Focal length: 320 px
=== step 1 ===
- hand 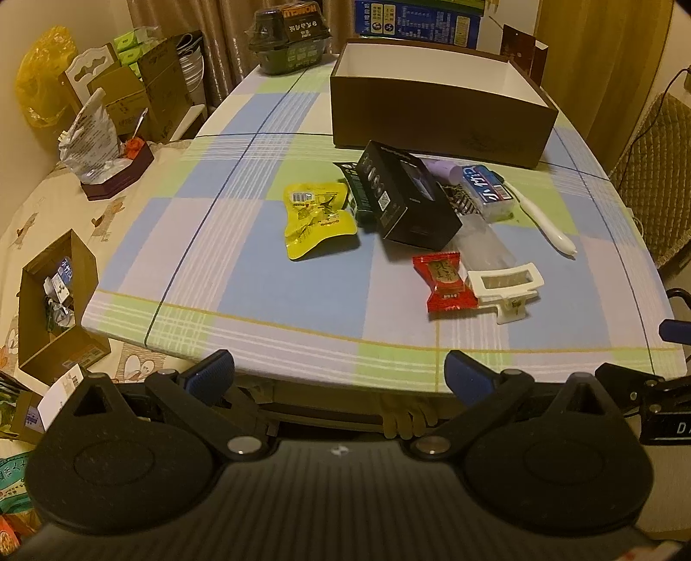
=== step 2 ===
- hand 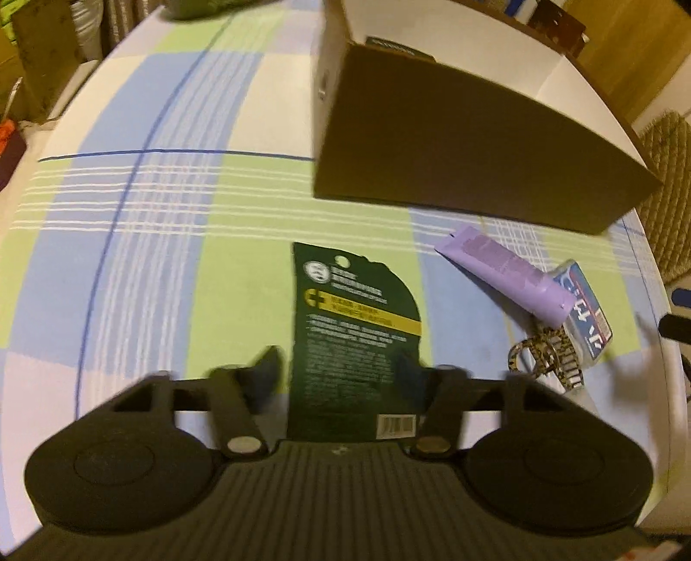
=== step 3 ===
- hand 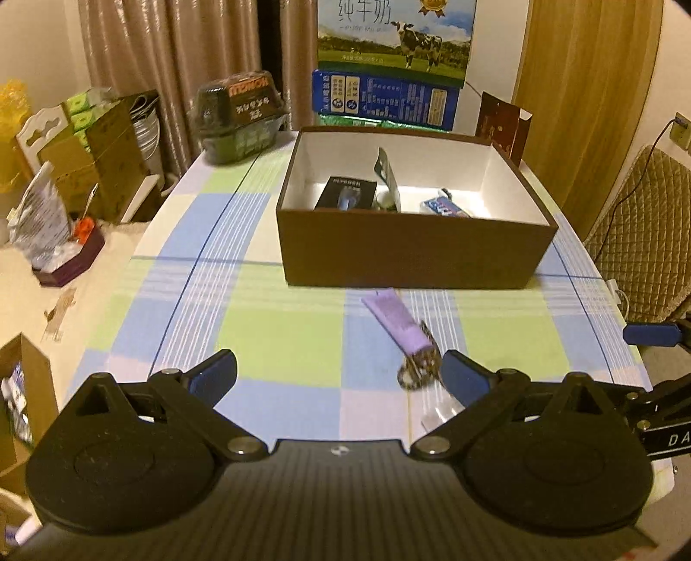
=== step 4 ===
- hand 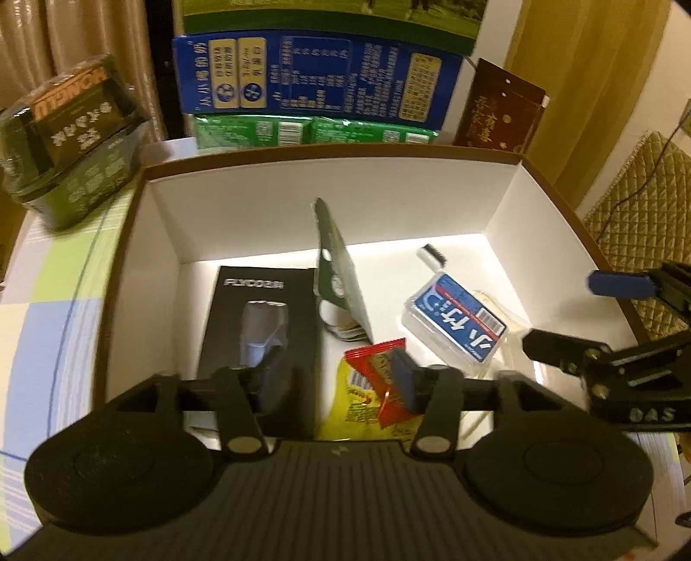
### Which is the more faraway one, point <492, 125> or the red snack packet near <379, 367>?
point <492, 125>

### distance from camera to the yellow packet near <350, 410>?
0.215 m

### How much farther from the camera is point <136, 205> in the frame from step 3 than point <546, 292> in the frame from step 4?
0.827 m

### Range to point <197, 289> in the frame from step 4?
0.269 m

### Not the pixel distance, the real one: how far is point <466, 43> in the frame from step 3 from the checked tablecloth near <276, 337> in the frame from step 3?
0.537 m

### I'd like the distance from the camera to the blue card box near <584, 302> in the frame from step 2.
0.201 m

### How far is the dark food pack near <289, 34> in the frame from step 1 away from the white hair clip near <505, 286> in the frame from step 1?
0.688 m

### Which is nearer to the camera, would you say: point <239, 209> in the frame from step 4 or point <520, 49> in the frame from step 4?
point <239, 209> in the frame from step 4

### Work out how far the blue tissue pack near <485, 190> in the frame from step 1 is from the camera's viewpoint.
0.367 m

